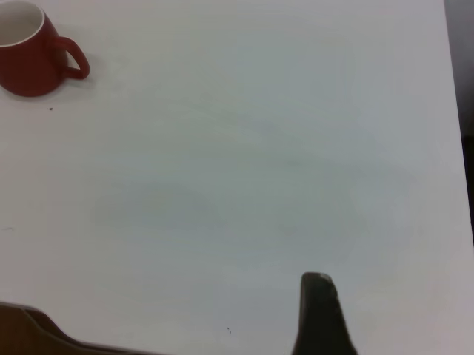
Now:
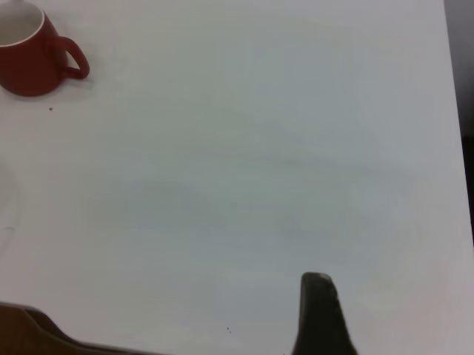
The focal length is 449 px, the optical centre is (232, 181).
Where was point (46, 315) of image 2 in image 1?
[46, 315]
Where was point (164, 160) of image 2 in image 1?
[164, 160]
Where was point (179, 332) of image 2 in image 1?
[179, 332]
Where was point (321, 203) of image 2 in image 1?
[321, 203]
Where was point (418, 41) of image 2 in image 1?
[418, 41]
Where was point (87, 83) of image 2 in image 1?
[87, 83]
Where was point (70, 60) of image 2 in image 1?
[70, 60]
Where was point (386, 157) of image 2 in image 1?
[386, 157]
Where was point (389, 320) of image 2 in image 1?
[389, 321]
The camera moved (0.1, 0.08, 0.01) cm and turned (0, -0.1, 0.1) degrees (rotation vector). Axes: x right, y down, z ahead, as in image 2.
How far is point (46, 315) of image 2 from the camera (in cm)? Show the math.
In image 1: (46, 315)
Lens distortion: small
With the camera's turn undone = (46, 315) rotated by (0, 0.1, -0.1) degrees = (47, 315)
Shift in x = 47 - 46 = 1 px, too small to triangulate
Estimated depth ~ 45.6 cm
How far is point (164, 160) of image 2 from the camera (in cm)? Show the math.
In image 1: (164, 160)
Lens distortion: small
With the camera's turn undone = (164, 160) rotated by (0, 0.1, -0.1) degrees = (165, 160)
Shift in x = 165 - 164 = 1 px, too small to triangulate
Estimated depth ~ 54.1 cm
